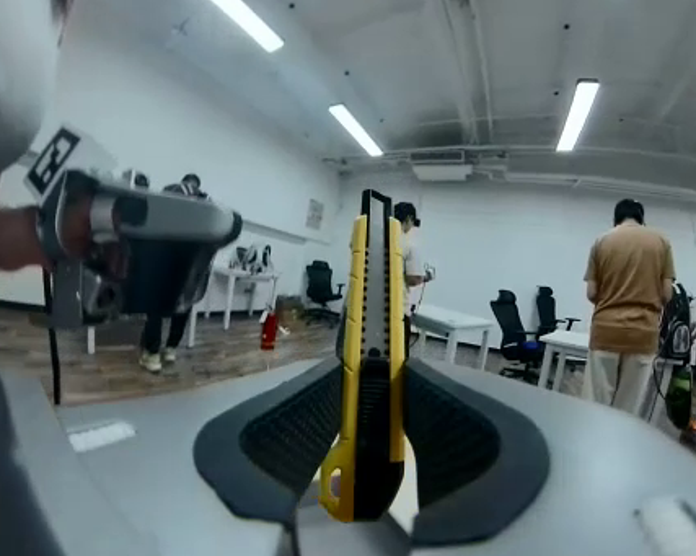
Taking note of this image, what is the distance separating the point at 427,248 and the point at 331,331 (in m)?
1.958

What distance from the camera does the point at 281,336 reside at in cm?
319.3

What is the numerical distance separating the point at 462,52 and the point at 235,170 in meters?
2.963

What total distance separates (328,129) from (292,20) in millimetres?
1800

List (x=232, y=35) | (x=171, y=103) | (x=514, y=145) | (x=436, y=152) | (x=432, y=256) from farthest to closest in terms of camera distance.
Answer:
(x=432, y=256) > (x=436, y=152) > (x=514, y=145) > (x=171, y=103) > (x=232, y=35)

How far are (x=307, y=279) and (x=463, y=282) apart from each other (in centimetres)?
267.3

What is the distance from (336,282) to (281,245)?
1.240 meters

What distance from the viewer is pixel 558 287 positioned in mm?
2647

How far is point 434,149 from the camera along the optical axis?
9.214 ft

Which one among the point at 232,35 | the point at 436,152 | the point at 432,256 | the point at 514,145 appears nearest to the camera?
the point at 232,35

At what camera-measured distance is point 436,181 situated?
3597 millimetres

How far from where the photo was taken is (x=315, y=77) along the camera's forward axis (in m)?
2.318

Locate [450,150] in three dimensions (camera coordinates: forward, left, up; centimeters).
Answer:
(281.5, -135.5, 168.0)

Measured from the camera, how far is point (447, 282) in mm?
3495

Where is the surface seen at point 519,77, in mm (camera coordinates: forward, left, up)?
(1757, -1843, 2157)

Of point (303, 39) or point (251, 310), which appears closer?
point (303, 39)

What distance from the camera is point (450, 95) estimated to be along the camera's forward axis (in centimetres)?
223.9

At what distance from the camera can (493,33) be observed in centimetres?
136.1

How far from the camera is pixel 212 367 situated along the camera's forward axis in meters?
2.019

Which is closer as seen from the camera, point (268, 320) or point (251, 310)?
point (268, 320)

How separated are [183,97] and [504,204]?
442.1 cm

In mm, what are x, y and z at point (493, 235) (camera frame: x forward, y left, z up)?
(3135, -2083, 572)
